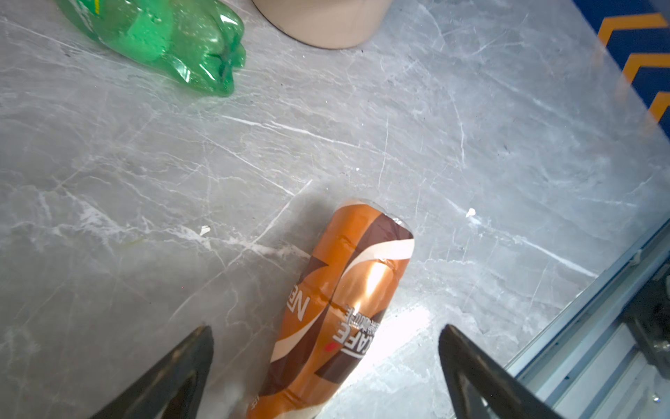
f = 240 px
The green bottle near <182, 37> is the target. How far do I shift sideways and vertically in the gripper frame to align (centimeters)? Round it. 9 cm to the left, 11 cm up.
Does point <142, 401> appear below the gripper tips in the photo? Yes.
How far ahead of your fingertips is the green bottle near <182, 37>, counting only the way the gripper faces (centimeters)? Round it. Around 12 cm.
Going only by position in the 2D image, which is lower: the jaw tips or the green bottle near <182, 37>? The jaw tips.
